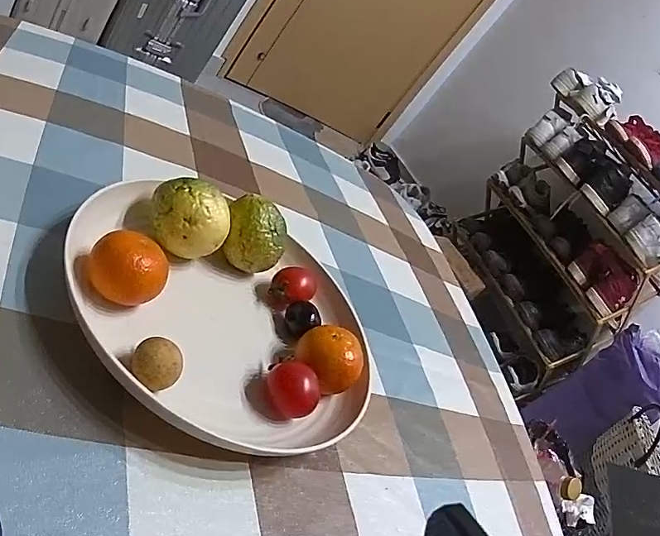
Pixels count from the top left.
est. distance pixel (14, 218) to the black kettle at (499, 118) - Not found
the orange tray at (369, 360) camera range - Orange tray not found
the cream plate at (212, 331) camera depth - 302 mm
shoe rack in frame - 1
